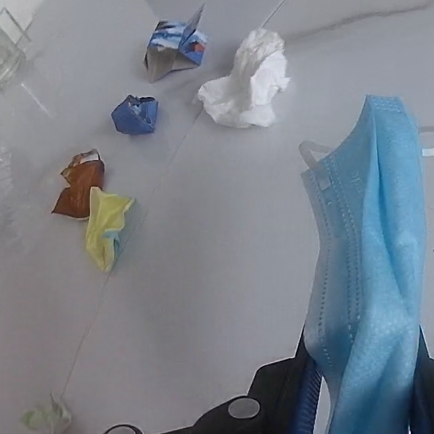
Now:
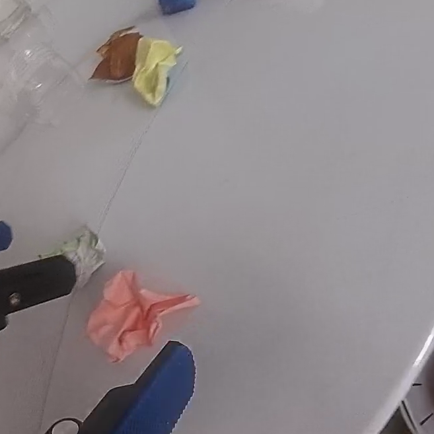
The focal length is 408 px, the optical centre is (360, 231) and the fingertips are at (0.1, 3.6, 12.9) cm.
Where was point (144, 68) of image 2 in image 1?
[95, 225]
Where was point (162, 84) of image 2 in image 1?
[111, 252]
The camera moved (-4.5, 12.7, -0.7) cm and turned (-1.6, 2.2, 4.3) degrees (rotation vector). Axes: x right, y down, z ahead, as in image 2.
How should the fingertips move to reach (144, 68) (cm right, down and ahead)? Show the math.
Same point in image 1: (95, 225)
Lens distortion: too large to triangulate
Depth ≈ 25.7 cm
Right of the camera ≈ -16.2 cm
Down from the camera ≈ -12.3 cm
Offset = (right, down, depth) − fingertips = (-16.2, -12.3, 25.7) − (0.1, 3.6, 12.9) = (-16.3, -15.9, 12.8) cm
Between the fingers? no
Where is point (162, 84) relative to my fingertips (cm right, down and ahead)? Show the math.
Same point in image 1: (111, 252)
Lens distortion: too large to triangulate
Depth ≈ 25.3 cm
Right of the camera ≈ -14.1 cm
Down from the camera ≈ -10.5 cm
Offset = (right, down, depth) − fingertips = (-14.1, -10.5, 25.3) − (0.1, 3.6, 12.9) = (-14.2, -14.1, 12.4) cm
Between the fingers? no
